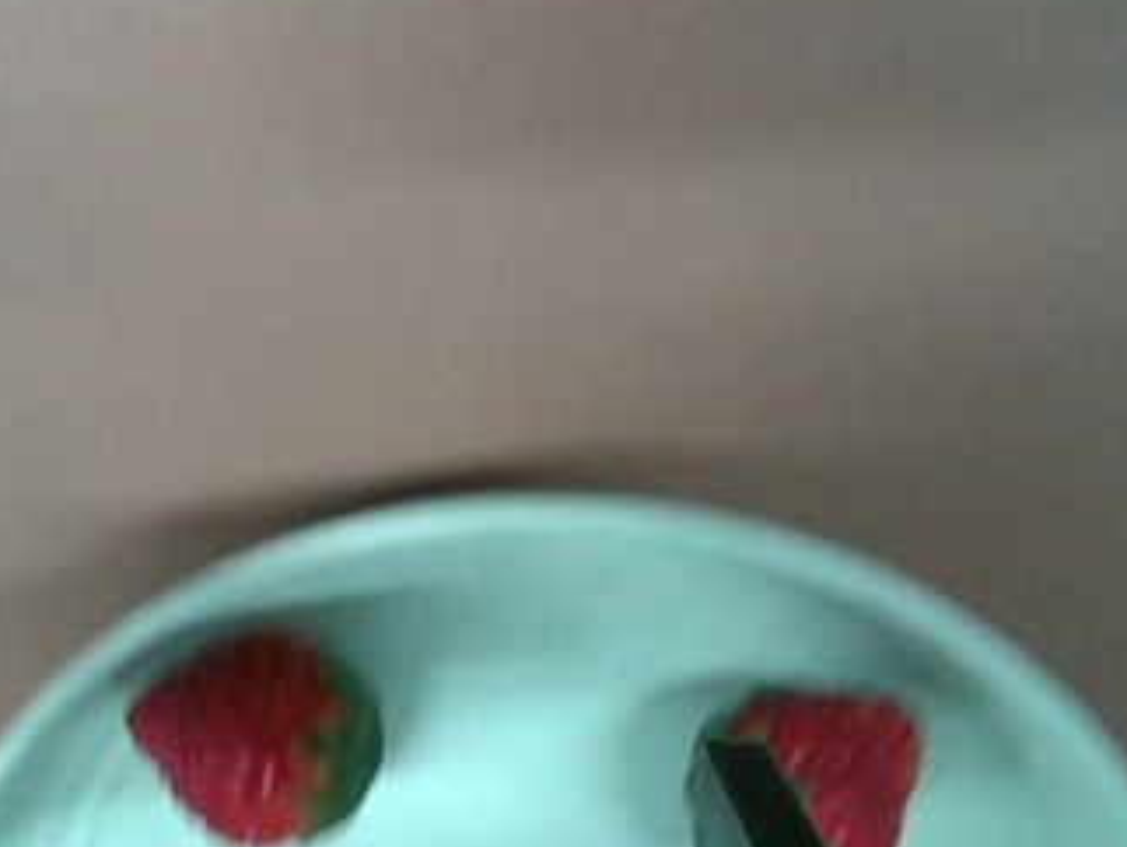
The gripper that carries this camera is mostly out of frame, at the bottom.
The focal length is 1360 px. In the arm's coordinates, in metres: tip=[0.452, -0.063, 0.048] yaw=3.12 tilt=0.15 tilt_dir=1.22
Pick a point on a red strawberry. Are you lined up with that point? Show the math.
Red strawberry: pixel (260, 733)
Where the gripper would land: (333, 631)
Error right in the image ≈ -0.010 m
Error up in the image ≈ -0.009 m
Image right, in the arm's axes = (cos(yaw), sin(yaw)) = (cos(3.12), sin(3.12)) = (-1.000, 0.022)
Image up, in the arm's axes = (-sin(yaw), cos(yaw)) = (-0.022, -1.000)
Move = error right * image right + error up * image up = -0.010 * (-1.000, 0.022) + (-0.009) * (-0.022, -1.000) = (0.010, 0.009) m
New position = tip + move = (0.452, -0.063) + (0.010, 0.009) = (0.462, -0.054) m
Length of the move = sqrt(0.010^2 + 0.009^2) = 0.013 m
Lined up (within 0.02 m)? 0.013 < 0.02, so yes
